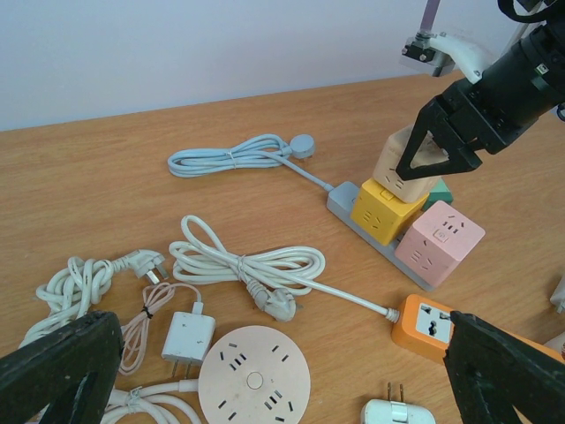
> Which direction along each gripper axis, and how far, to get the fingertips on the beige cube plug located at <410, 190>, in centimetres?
13.0 centimetres right; 6.5 centimetres down; 25.9 centimetres forward
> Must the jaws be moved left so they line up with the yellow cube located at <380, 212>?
No
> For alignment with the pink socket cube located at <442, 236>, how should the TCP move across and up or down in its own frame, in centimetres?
16.3 centimetres right; 10.7 centimetres down
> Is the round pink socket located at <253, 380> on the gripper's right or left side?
Left
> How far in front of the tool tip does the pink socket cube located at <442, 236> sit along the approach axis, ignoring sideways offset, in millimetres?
237 millimetres
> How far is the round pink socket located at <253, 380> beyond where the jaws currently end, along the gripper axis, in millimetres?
139 millimetres
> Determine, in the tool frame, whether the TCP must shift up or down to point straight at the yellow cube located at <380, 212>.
Down
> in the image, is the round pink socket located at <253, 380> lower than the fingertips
Yes
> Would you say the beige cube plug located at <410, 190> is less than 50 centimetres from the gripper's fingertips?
Yes
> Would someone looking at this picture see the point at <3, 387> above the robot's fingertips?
No
